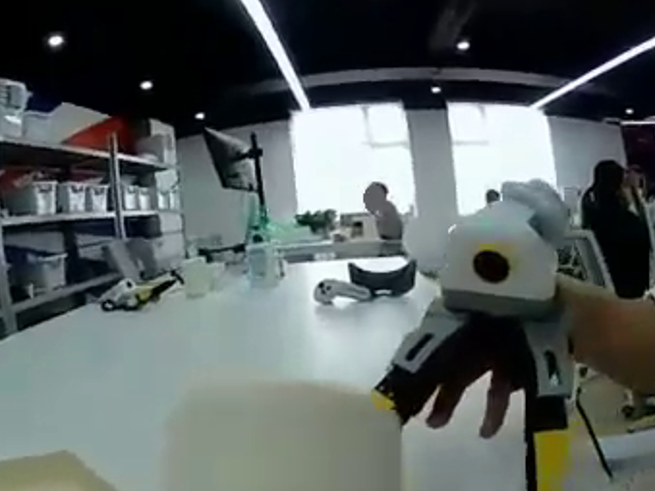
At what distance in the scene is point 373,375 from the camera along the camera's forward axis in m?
0.482

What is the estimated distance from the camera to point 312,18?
3.566 metres

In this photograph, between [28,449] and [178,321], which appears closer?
[28,449]

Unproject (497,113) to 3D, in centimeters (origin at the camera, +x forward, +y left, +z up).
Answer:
(556.8, -254.0, 208.1)

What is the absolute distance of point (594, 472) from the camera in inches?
9.21

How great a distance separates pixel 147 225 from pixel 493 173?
182.75 inches

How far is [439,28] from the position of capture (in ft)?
12.182

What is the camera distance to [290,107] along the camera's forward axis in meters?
5.671

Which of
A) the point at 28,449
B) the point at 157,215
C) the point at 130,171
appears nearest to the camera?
the point at 28,449

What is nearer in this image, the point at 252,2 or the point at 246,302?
the point at 246,302

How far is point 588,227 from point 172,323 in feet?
6.048

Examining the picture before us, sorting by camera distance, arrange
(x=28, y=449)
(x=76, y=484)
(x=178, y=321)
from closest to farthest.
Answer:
(x=76, y=484)
(x=28, y=449)
(x=178, y=321)

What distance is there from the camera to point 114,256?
7.101 feet

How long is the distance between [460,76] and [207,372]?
5.187m

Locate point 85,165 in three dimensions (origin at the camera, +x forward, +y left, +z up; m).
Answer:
(3.207, 2.133, 0.832)

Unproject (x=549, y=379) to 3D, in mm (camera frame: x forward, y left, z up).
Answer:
(195, -126, -67)

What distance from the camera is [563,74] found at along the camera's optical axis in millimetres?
4506

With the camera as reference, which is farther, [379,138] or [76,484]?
[379,138]

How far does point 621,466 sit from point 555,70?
5617mm

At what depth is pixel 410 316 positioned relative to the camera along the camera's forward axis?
30.20 inches

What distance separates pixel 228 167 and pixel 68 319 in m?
1.242

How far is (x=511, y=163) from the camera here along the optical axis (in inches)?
218.34

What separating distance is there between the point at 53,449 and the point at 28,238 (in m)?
3.232
